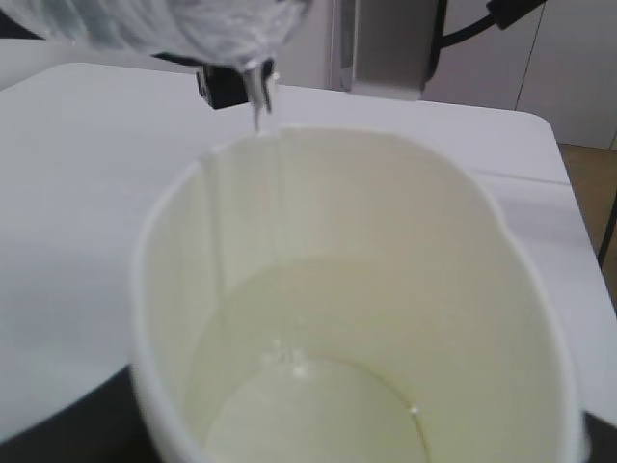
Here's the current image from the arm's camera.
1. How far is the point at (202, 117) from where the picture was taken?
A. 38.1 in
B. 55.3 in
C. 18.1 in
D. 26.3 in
C. 18.1 in
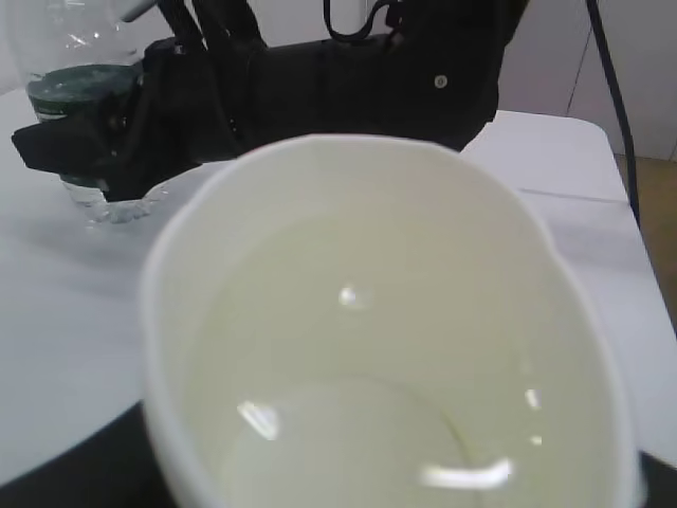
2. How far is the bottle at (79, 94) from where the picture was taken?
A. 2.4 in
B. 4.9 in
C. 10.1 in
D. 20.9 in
C. 10.1 in
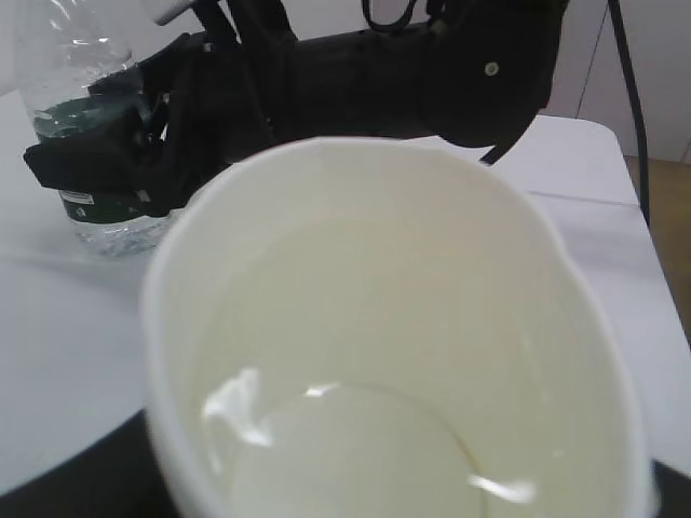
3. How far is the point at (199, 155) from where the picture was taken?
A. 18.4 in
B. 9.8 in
B. 9.8 in
